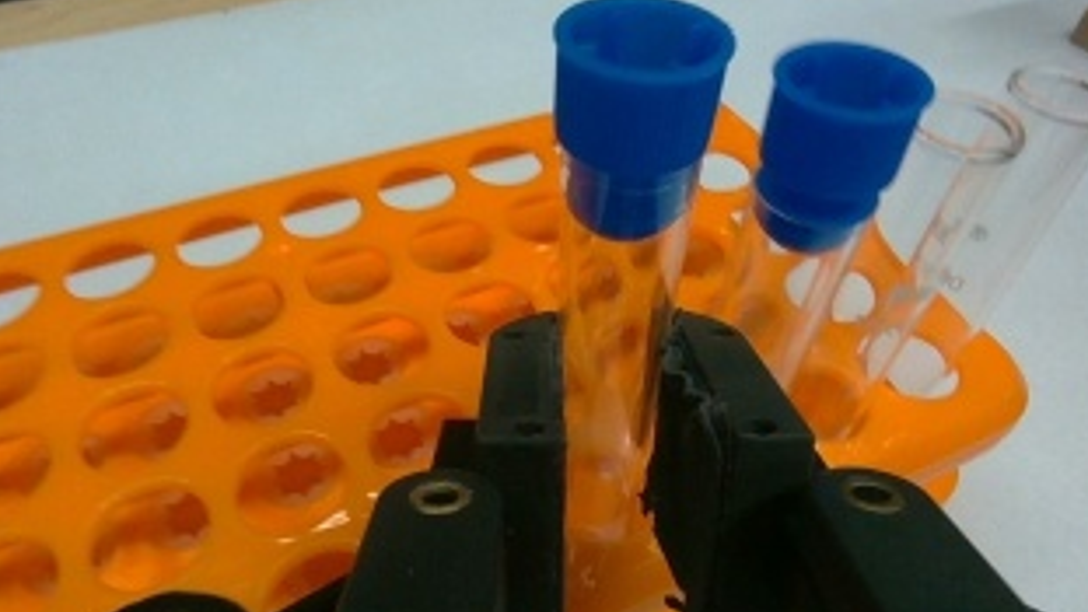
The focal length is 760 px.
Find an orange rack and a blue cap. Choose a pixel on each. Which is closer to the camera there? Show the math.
Orange rack: at (120, 407), depth ≈ 14.3 cm
Blue cap: at (851, 99), depth ≈ 8.2 cm
Comparison: 8.2 < 14.3
Closer to the camera: blue cap
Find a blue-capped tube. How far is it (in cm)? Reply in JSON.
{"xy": [645, 47], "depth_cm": 6.6}
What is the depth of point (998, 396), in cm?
14.0
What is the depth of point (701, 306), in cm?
15.8
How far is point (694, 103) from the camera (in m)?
0.062
